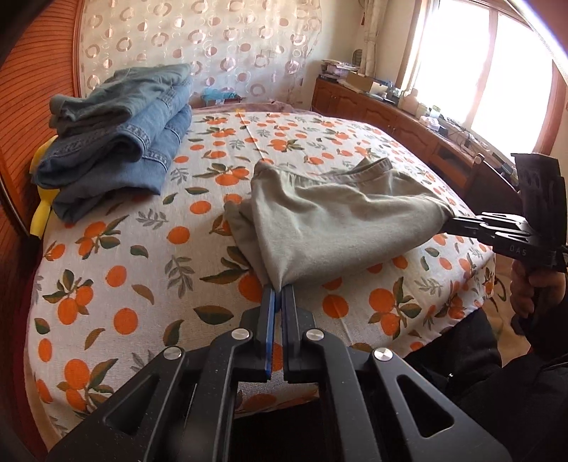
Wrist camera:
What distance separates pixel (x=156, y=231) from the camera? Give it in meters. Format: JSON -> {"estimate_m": 0.177}
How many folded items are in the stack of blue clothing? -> Three folded items
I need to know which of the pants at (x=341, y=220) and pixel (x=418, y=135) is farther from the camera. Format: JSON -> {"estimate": "pixel (x=418, y=135)"}
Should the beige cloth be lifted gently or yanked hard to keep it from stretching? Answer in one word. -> Gently
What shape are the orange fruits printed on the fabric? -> Round
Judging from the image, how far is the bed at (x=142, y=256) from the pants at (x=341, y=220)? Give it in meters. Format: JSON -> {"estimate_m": 0.163}
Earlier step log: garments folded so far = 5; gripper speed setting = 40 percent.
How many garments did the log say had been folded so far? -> The log said 5 garments had been folded so far.
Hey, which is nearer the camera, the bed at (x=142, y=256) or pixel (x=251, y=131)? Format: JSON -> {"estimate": "bed at (x=142, y=256)"}
